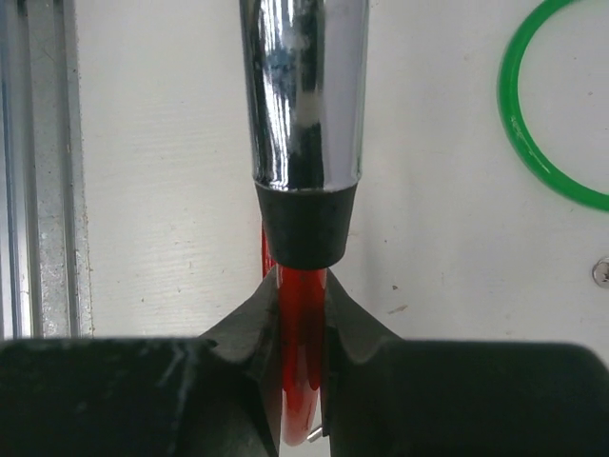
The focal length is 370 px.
[request] the depth at the point at (481, 125)? Tell me briefly.
[reply] Maybe 28.1 cm.
[request] What's the distance to the point at (85, 216) from the camera position? Tell me briefly.
[reply] I'd say 28.6 cm.
[request] Is the point at (298, 305) further back in the scene than the point at (450, 147)? True or false?
[reply] false
